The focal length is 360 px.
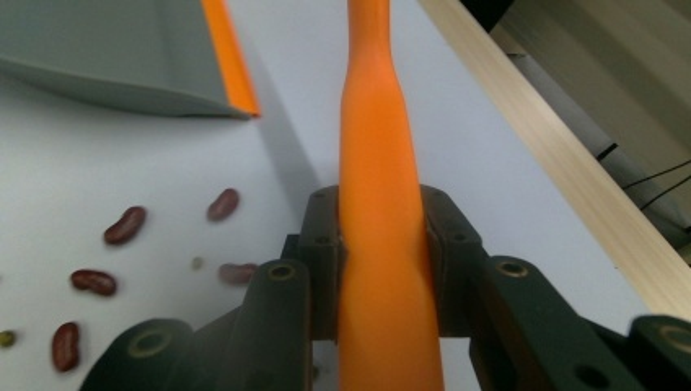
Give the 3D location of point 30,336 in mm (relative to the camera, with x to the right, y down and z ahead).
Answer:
(-97, 44, 109)

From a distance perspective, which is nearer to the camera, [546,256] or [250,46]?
[546,256]

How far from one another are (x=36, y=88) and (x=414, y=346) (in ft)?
0.63

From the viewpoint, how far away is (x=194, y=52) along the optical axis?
0.19 metres

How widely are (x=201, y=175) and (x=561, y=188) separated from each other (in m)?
0.24

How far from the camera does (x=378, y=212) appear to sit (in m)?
0.08

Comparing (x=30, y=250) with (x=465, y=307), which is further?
(x=30, y=250)

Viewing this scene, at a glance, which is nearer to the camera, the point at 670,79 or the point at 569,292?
the point at 569,292

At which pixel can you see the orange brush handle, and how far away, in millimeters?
[380, 212], 81 millimeters

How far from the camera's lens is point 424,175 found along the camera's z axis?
7.77 inches

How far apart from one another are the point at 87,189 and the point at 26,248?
28 millimetres

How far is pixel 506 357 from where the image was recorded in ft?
0.20

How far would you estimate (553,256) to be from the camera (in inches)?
7.44

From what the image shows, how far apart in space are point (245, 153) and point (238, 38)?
3.70 inches

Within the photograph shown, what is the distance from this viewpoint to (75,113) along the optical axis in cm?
15.8

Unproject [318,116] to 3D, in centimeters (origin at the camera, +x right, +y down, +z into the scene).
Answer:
(-1.5, -4.4, 20.1)

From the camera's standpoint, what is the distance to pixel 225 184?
0.520 feet

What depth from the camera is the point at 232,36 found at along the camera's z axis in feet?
0.71
